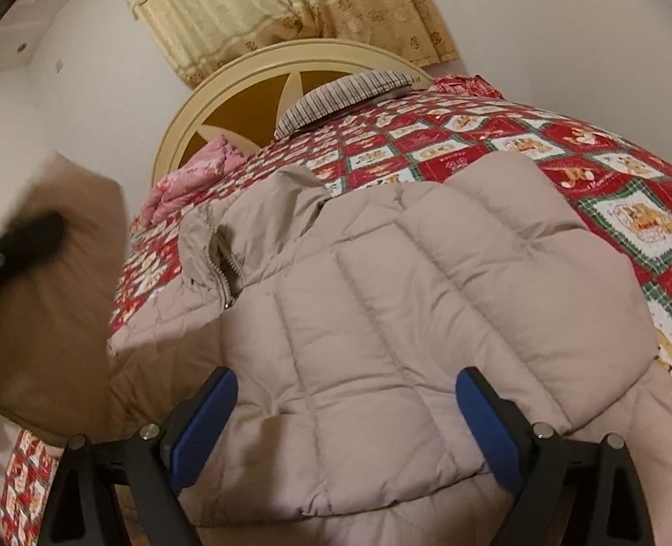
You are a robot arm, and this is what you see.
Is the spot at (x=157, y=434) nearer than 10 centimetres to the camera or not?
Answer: Yes
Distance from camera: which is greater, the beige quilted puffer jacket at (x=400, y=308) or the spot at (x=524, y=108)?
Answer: spot at (x=524, y=108)
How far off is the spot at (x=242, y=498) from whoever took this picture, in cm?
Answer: 9.1
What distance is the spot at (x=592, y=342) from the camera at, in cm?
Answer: 7.6
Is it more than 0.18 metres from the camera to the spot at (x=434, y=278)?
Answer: No
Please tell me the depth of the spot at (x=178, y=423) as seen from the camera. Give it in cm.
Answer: 7.0
